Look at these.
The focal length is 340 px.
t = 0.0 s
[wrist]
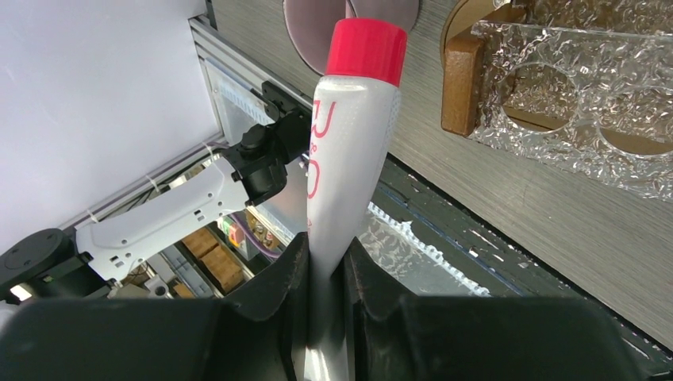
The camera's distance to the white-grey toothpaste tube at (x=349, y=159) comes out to four inches.
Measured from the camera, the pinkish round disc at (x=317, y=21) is twelve inches away.
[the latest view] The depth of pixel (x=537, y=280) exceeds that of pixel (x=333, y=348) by eleven inches.
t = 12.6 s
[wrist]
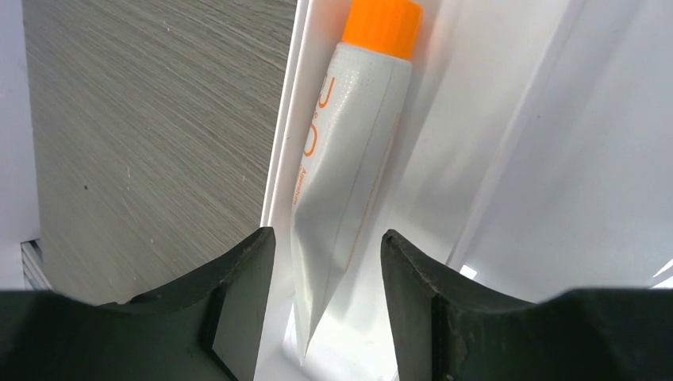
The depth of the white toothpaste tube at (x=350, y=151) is five inches.
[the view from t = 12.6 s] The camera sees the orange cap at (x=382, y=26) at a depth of five inches.
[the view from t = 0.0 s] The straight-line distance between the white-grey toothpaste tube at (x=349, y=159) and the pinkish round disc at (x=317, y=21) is ten inches.
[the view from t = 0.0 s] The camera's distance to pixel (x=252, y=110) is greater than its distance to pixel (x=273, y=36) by seven inches.
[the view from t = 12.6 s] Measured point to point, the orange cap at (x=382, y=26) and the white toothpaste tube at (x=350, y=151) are two inches apart.
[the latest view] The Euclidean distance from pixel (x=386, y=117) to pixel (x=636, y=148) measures three inches.
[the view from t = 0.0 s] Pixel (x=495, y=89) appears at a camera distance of eight inches.
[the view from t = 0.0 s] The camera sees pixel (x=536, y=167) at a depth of twelve inches.
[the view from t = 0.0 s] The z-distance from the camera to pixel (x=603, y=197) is eleven inches.
